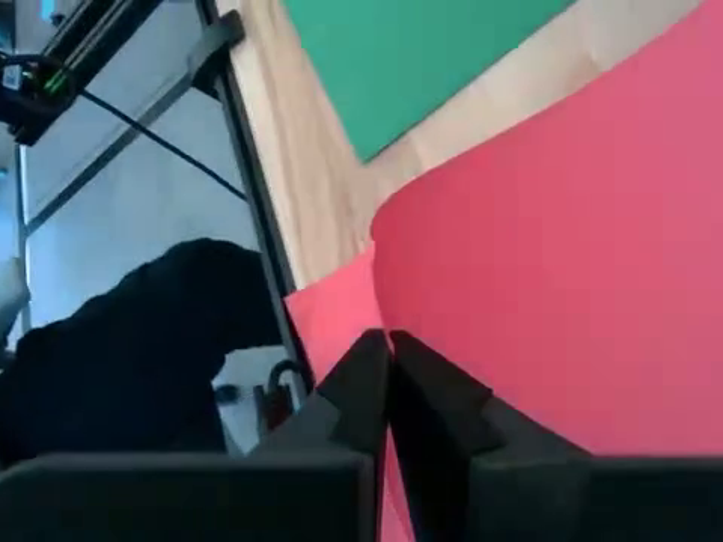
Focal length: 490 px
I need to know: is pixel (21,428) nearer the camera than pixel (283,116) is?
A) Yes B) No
B) No
